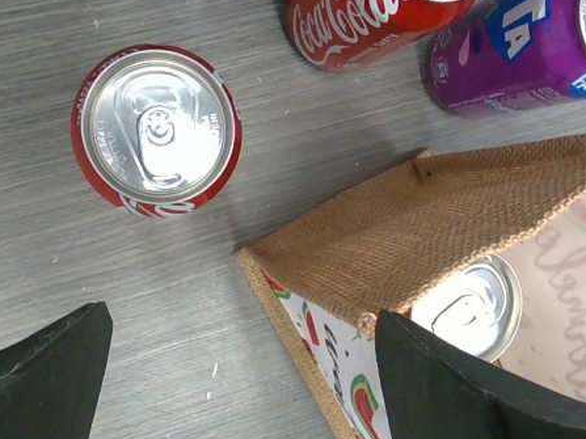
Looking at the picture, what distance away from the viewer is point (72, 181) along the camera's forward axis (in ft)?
0.918

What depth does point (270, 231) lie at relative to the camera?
315mm

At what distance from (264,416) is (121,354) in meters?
0.100

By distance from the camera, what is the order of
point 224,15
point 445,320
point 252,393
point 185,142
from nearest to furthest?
1. point 185,142
2. point 445,320
3. point 224,15
4. point 252,393

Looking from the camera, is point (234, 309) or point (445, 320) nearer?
point (445, 320)

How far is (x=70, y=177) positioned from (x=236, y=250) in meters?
0.104

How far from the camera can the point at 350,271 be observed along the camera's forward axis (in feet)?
0.666

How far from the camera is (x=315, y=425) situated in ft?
1.095

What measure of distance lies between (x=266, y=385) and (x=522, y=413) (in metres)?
0.264

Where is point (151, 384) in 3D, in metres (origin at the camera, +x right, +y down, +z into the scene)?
(-0.086, 0.101, 0.301)

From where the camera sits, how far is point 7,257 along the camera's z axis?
0.894 feet

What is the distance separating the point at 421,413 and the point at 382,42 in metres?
0.181

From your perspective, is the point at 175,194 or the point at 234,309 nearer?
the point at 175,194

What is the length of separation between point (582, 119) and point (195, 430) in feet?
1.086

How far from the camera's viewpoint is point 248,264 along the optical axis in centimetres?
30.3

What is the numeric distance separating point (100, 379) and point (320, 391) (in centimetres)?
21.3

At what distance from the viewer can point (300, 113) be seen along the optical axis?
0.313 meters

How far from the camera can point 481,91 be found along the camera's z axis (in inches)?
11.43

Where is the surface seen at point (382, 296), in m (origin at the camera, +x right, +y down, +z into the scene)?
(0.030, 0.026, 0.174)

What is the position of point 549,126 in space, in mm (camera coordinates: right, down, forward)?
(171, -62, 363)

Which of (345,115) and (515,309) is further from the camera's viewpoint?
(345,115)

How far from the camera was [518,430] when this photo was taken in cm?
7.3

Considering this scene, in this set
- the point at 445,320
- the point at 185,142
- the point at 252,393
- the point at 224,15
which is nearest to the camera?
the point at 185,142
